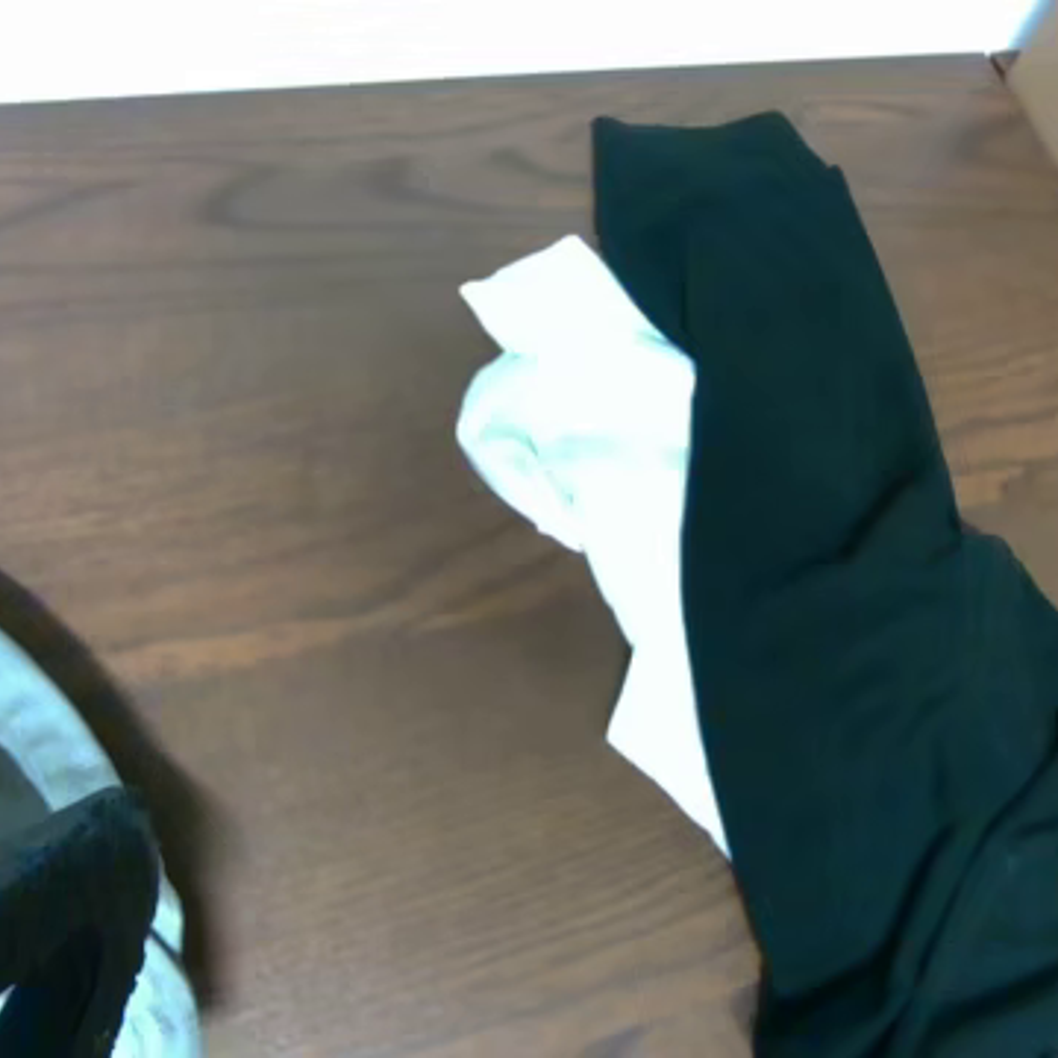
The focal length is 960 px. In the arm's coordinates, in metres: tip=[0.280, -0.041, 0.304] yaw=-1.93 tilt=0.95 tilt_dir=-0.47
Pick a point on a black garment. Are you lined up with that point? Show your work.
Black garment: pixel (936, 730)
Spot straight below the gripper: (494, 1009)
Error right in the image ≈ 0.170 m
Error up in the image ≈ 0.103 m
Image right, in the arm's axes = (cos(yaw), sin(yaw)) = (cos(-1.93), sin(-1.93)) = (-0.352, -0.936)
Image up, in the arm's axes = (-sin(yaw), cos(yaw)) = (0.936, -0.352)
Move = error right × image right + error up × image up = 0.170 × (-0.352, -0.936) + 0.103 × (0.936, -0.352) = (0.037, -0.195) m
Goal = tip + move = (0.280, -0.041) + (0.037, -0.195) = (0.317, -0.236) m
Length of the move = √(0.037² + (-0.195)²) = 0.198 m
Lined up (within 0.02 m)? 0.198 ≥ 0.02, so no
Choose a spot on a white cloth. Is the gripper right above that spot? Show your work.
White cloth: pixel (577, 407)
Spot straight below the gripper: (494, 1009)
Error right in the image ≈ 0.020 m
Error up in the image ≈ 0.266 m
Image right, in the arm's axes = (cos(yaw), sin(yaw)) = (cos(-1.93), sin(-1.93)) = (-0.352, -0.936)
Image up, in the arm's axes = (-sin(yaw), cos(yaw)) = (0.936, -0.352)
Move = error right × image right + error up × image up = 0.020 × (-0.352, -0.936) + 0.266 × (0.936, -0.352) = (0.242, -0.112) m
Goal = tip + move = (0.280, -0.041) + (0.242, -0.112) = (0.522, -0.153) m
Length of the move = √(0.242² + (-0.112)²) = 0.267 m
Lined up (within 0.02 m)? 0.267 ≥ 0.02, so no
